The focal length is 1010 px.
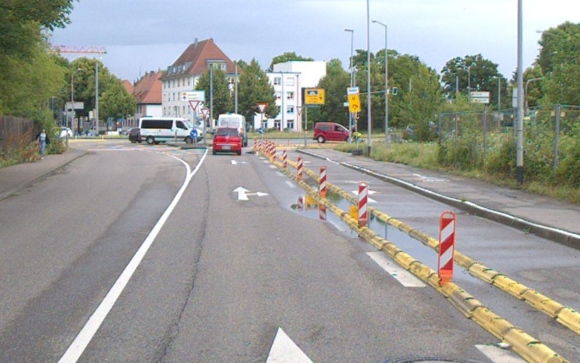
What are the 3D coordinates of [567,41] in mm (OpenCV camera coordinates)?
(11677, -5617, 43253)

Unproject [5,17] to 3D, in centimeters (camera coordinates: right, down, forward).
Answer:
(-674, -369, 2357)

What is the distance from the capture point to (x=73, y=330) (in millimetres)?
7537

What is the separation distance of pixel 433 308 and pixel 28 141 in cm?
4160

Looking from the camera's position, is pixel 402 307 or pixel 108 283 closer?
pixel 402 307

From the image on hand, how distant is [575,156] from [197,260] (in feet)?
47.8

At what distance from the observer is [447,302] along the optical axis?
899 centimetres

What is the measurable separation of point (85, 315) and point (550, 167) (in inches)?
747

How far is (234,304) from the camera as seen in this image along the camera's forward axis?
8.54 meters

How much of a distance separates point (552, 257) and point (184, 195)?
418 inches

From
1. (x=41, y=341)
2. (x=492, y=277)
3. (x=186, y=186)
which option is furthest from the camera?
(x=186, y=186)

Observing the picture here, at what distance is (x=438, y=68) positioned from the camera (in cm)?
7761

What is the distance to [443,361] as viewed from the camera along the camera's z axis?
21.7ft

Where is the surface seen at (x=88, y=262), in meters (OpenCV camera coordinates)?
(-2.26, 0.86, 11.24)

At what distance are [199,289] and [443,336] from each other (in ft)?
8.80

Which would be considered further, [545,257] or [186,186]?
[186,186]

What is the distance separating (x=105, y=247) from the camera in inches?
494

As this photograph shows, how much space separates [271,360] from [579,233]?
9619mm

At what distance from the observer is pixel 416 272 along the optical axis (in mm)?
10785

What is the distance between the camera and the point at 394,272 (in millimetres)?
10758

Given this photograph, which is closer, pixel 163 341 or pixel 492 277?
pixel 163 341

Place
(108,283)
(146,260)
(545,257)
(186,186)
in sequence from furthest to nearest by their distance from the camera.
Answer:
(186,186)
(545,257)
(146,260)
(108,283)

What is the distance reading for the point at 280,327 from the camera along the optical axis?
7.62 m
